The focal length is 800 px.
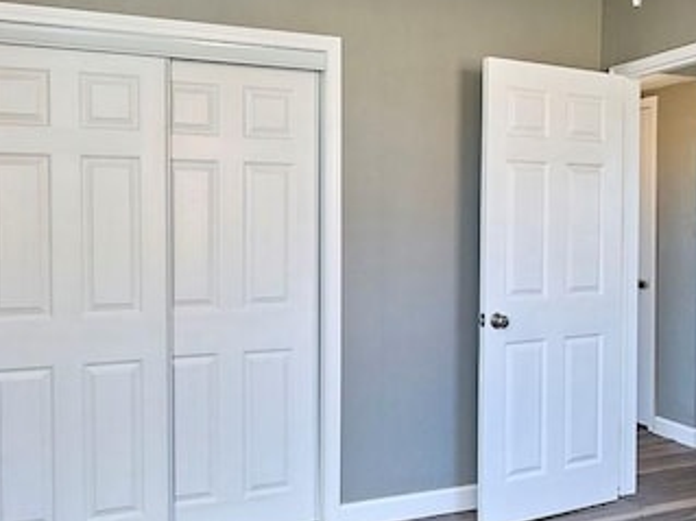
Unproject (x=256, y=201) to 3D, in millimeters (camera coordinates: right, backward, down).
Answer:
(-368, -3230, -229)

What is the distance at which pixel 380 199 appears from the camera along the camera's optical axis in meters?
3.42

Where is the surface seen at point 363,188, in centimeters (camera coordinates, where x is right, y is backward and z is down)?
(6, -338, -29)

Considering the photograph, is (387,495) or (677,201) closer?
(387,495)

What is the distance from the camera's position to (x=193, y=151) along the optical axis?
3114 millimetres

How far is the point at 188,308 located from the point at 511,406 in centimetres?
142

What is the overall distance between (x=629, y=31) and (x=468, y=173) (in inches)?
38.8

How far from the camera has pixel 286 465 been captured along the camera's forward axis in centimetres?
329

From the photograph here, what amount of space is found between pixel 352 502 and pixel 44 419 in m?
1.32

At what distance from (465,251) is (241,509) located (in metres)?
1.49

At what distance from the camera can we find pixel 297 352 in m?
3.31

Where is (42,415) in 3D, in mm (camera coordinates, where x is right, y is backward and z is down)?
(-1113, -2845, 565)

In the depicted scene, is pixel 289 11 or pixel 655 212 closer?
pixel 289 11

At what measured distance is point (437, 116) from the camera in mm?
3550

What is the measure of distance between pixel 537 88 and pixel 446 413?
145cm

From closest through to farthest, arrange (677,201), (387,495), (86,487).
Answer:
(86,487) < (387,495) < (677,201)

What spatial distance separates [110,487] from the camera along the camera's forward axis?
2949mm

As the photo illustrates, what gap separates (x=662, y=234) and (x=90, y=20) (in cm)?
369

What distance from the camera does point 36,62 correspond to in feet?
9.38

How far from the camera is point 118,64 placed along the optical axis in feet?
9.78

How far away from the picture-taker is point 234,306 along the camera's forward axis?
3.19m

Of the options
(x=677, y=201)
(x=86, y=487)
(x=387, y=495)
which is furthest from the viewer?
(x=677, y=201)
